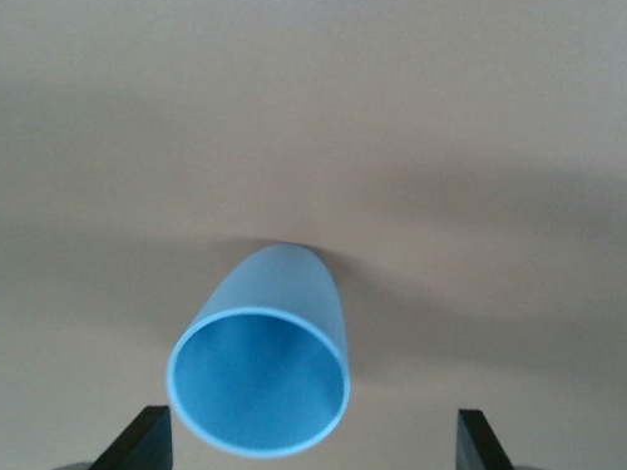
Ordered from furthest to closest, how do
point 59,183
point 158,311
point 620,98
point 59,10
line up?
1. point 158,311
2. point 59,183
3. point 59,10
4. point 620,98

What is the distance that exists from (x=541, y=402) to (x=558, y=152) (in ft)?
0.561

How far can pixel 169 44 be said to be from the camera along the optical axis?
0.267 metres

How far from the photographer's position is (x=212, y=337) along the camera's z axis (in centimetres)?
26.2

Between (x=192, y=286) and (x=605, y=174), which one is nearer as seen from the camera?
(x=605, y=174)

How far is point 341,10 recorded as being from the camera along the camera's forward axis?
250 mm

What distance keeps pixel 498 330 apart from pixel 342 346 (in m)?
0.134

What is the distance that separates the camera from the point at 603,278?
0.280 meters

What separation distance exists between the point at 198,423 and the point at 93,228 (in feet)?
0.494

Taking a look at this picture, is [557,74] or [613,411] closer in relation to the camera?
[557,74]

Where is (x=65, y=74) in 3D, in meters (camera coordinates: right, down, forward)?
(-0.137, -0.089, 0.280)

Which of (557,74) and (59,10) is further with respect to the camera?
(59,10)

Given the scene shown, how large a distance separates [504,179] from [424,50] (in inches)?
3.30

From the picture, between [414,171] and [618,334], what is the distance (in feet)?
0.556

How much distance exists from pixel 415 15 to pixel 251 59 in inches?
3.50

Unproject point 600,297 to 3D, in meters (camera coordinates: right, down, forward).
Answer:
(0.177, 0.039, 0.285)

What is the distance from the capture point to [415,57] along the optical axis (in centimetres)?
25.2

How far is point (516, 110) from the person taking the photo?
0.835 feet

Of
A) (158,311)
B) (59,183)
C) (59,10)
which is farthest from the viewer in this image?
(158,311)

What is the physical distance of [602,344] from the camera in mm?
295

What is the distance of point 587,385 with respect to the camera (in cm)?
30.6

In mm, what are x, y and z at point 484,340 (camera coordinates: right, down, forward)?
(111, 68, 305)

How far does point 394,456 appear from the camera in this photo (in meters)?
0.346
